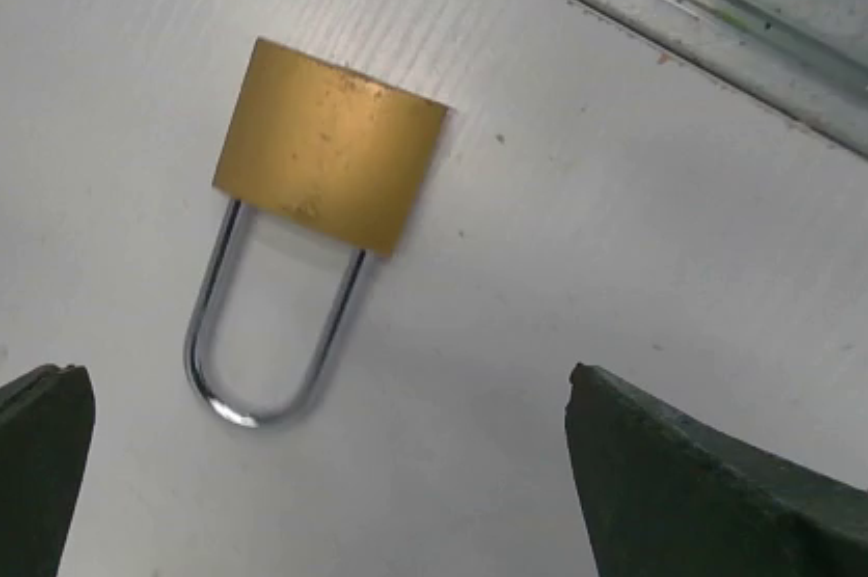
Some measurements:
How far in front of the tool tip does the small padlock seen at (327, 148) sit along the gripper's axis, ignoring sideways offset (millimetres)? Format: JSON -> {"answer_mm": 92}
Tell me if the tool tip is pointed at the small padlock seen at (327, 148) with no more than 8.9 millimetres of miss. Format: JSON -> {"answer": false}
